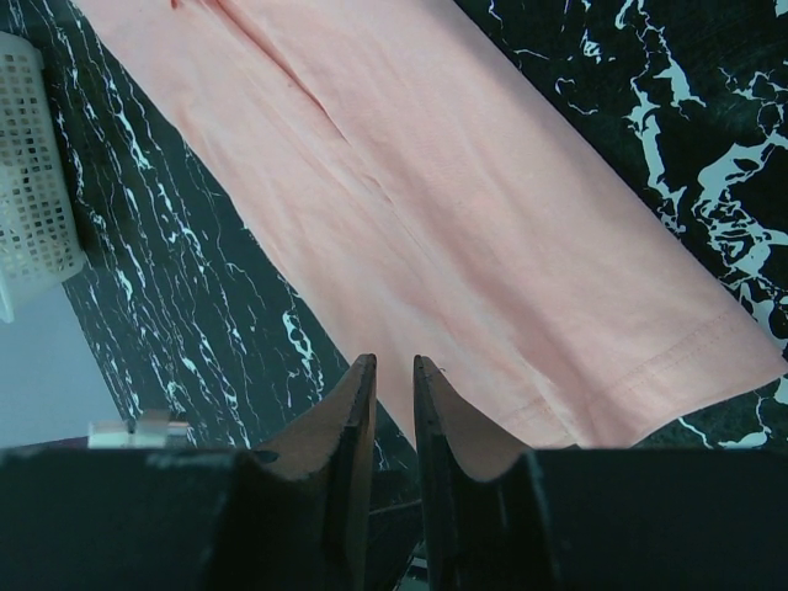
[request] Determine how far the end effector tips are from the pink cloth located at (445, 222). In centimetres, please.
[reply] Approx. 14.1 cm.
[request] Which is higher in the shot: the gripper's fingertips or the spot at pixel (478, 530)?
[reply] The gripper's fingertips.
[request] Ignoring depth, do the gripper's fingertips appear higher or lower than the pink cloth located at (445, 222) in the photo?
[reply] Lower.
